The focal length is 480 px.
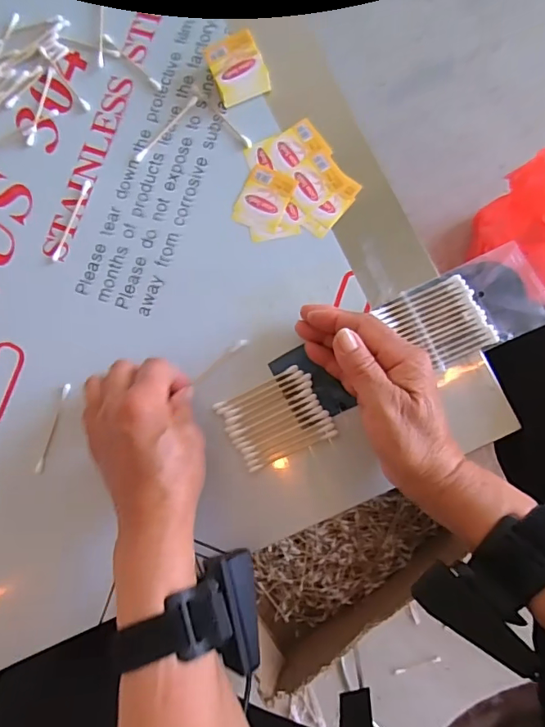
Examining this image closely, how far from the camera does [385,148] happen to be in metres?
0.907

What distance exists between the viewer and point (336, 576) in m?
0.721

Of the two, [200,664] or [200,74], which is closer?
[200,664]

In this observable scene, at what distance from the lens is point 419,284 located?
0.367 m

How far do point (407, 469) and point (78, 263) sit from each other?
303mm

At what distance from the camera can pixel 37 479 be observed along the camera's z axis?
0.380m

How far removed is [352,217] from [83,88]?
260mm

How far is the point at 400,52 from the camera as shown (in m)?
0.849

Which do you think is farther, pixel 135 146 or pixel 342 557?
pixel 342 557

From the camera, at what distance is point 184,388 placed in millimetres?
364

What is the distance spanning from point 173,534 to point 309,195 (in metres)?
0.270

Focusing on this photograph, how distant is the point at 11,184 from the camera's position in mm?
414

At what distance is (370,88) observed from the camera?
0.883 meters

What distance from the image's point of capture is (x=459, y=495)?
276 millimetres

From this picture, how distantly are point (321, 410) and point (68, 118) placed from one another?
32.9 cm

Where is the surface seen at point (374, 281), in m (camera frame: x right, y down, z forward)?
(0.079, -0.064, 0.372)

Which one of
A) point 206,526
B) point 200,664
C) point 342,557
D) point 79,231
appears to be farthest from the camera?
point 342,557

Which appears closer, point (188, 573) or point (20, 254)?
point (188, 573)

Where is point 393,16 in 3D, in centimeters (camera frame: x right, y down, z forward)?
(20.9, -60.0, 83.3)

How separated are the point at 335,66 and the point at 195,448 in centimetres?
83.5

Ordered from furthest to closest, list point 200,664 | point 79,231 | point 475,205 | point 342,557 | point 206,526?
point 475,205 → point 342,557 → point 79,231 → point 206,526 → point 200,664

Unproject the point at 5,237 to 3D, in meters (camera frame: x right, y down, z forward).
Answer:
(-0.226, -0.106, 0.407)

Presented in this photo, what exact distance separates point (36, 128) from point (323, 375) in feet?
1.065
